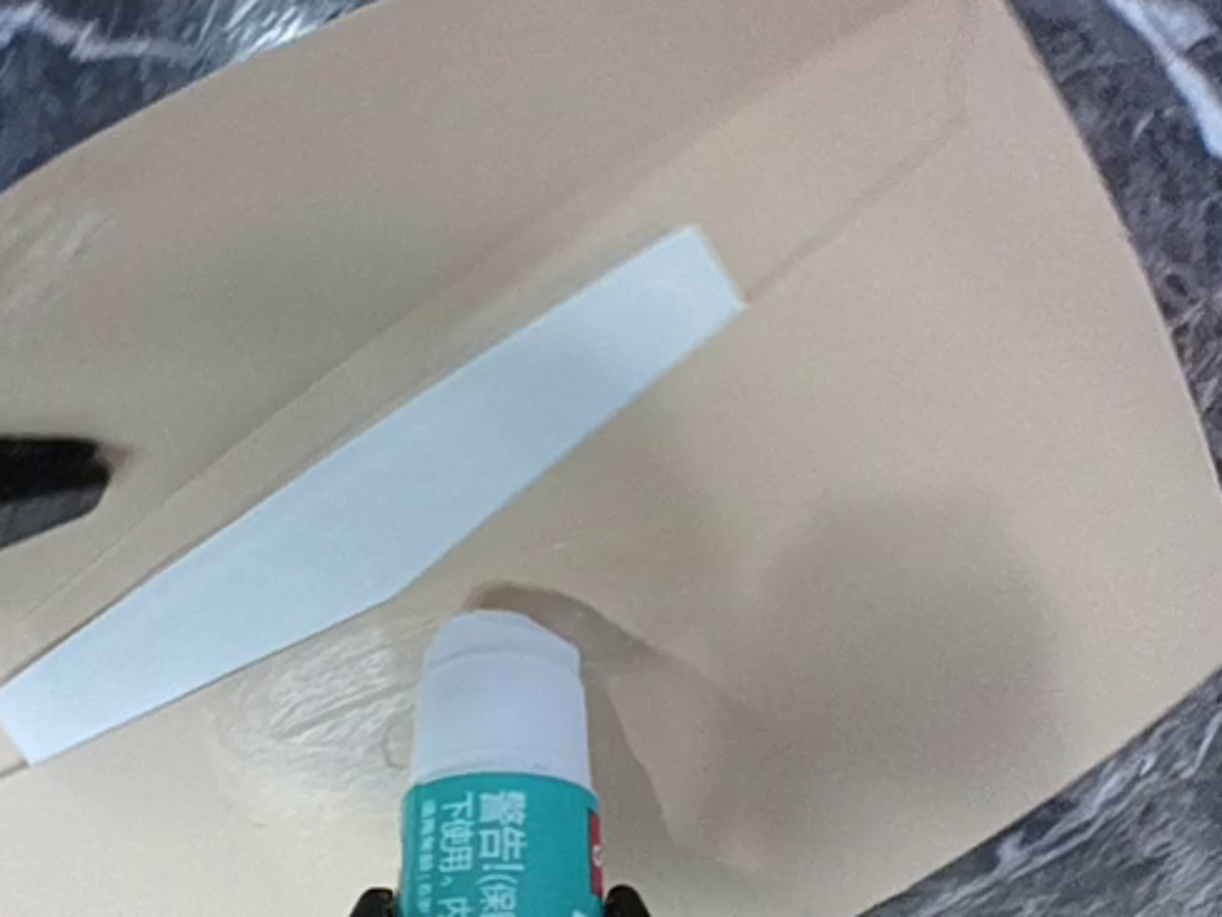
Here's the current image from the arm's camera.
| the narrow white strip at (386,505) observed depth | 10.9 cm |
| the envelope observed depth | 10.5 cm |
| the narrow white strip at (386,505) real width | 1.9 cm |
